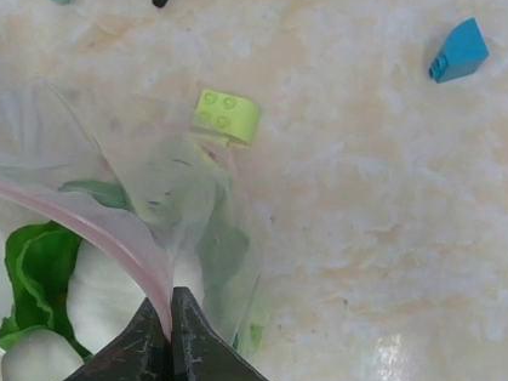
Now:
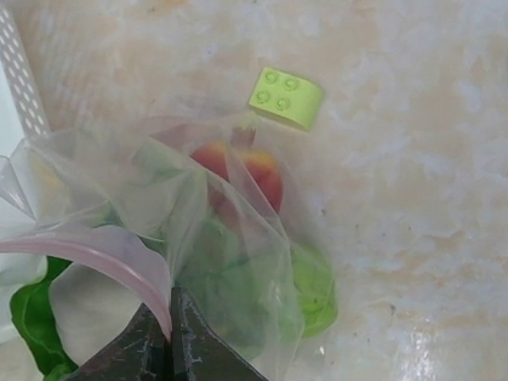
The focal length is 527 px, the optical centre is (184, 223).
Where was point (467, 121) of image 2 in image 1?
[392, 123]
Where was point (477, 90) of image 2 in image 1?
[397, 94]
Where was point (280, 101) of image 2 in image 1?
[221, 119]
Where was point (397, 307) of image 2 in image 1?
[348, 301]
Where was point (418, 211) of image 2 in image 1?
[358, 209]
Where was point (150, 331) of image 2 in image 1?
on the gripper
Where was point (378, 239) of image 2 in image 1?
[325, 239]
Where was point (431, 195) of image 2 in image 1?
[367, 194]
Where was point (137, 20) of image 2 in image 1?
[79, 55]
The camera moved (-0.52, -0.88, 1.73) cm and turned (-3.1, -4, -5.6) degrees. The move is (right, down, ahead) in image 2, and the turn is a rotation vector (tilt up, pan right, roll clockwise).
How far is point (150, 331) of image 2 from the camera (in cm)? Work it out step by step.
Same point in image 1: it moves with the camera, so can't triangulate
Estimated depth ≈ 10.7 cm
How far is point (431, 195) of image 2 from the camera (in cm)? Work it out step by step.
Same point in image 1: (367, 194)
Lens distortion: small
Corrected for the turn = (367, 194) rotated by (3.1, 4, 5.6) degrees = (413, 185)
Parallax in x = 413 − 431 = -18 px
Pixels from centre = 413 − 184 = 229 px
Depth = (focal length × move right − pixels from centre × move ahead) / parallax = (527 × (-0.52) − 229 × 1.73) / (-18) = (-274.04 − 396.17) / (-18) = -670.21 / (-18) = 37.2 cm
